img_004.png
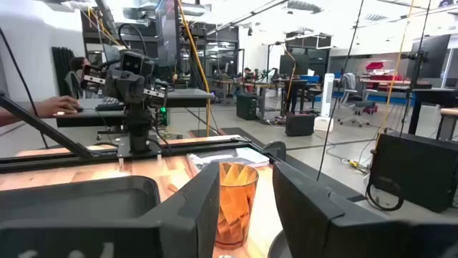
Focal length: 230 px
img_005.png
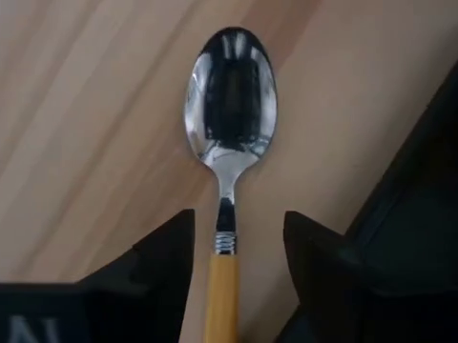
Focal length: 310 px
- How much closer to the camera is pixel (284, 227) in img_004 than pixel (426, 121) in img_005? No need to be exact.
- 6 cm
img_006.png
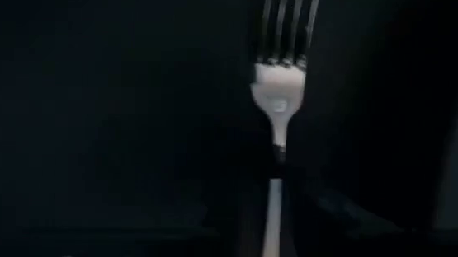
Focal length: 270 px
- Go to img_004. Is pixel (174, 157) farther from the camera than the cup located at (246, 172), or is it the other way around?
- pixel (174, 157)
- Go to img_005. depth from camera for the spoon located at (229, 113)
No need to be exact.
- ~13 cm
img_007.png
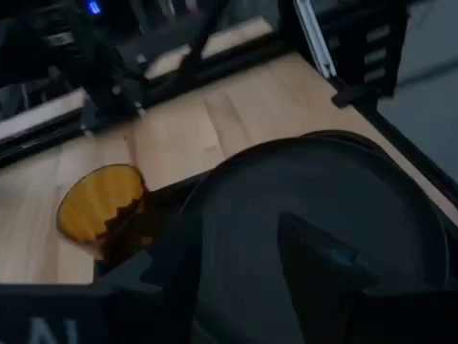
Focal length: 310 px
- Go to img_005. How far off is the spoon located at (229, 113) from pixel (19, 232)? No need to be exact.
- ~11 cm
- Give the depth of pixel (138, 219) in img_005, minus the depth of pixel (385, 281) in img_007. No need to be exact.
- 8 cm
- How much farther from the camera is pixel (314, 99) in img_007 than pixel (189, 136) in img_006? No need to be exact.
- 34 cm
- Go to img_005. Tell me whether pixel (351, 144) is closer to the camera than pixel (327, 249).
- no
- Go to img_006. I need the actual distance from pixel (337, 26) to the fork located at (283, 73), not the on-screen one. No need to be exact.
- ~3 cm
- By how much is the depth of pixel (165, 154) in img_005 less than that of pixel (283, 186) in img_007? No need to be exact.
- 22 cm
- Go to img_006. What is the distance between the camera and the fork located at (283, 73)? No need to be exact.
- ~11 cm
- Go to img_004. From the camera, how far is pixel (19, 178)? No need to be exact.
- ~56 cm
